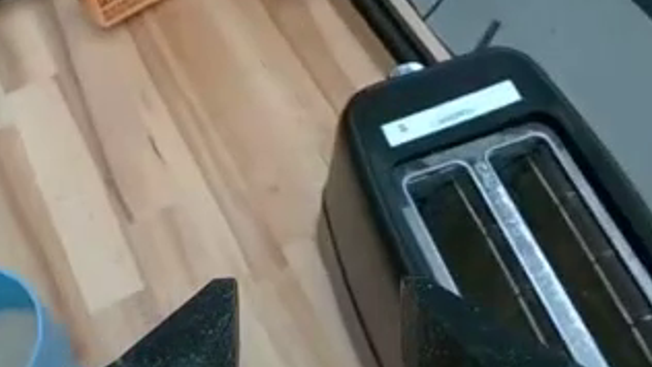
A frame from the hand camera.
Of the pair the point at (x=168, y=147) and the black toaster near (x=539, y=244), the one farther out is the point at (x=168, y=147).
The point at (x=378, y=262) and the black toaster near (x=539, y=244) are 7.8 cm apart.
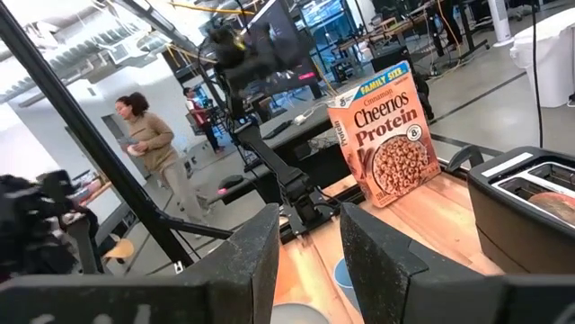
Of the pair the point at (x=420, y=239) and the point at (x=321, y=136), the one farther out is the point at (x=321, y=136).
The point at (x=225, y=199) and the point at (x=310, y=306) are 77.7 cm apart.
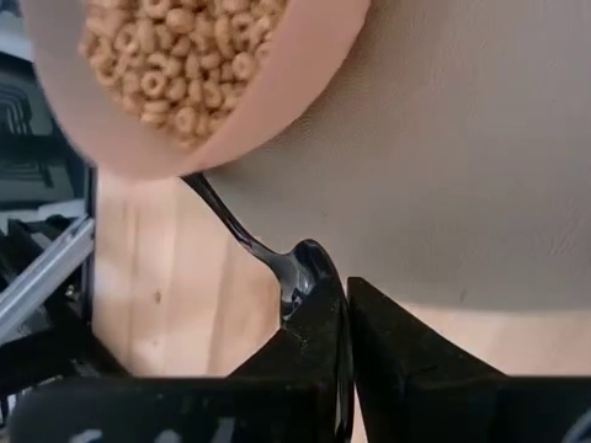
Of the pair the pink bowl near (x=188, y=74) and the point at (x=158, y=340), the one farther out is the point at (x=158, y=340).
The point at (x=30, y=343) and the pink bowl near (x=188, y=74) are 29.0 cm apart.
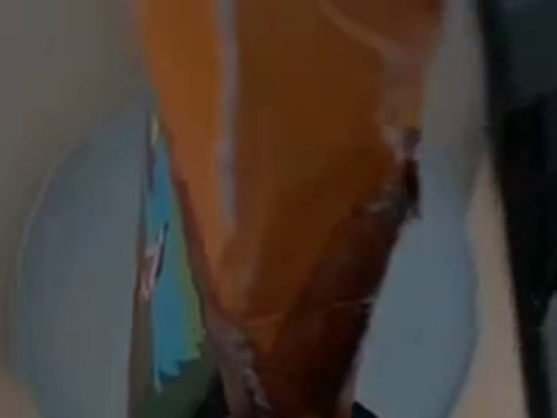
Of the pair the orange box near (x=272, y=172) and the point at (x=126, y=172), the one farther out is the point at (x=126, y=172).
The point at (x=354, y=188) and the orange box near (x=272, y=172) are 0.7 cm apart.
